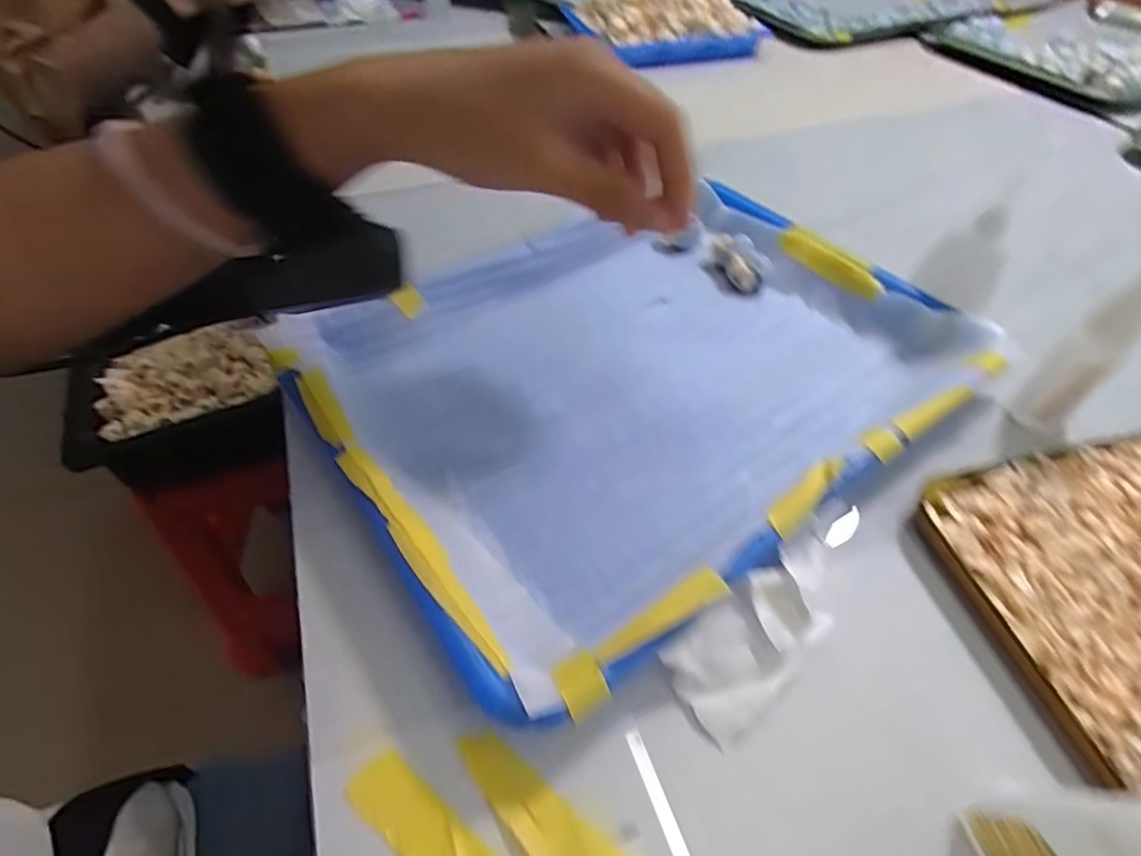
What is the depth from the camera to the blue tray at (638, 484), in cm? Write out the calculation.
Edges: (445, 653), (988, 320)
True size parallel to the image plane: about 34.4 cm
Size in pixels = sqrt((988 - 445)^2 + (653 - 320)^2) = 637 px
Focal length: about 580 px
Distance from the camera = focal length * true size / size in pixels = 580 * 34.4 / 637 = 31.3 cm
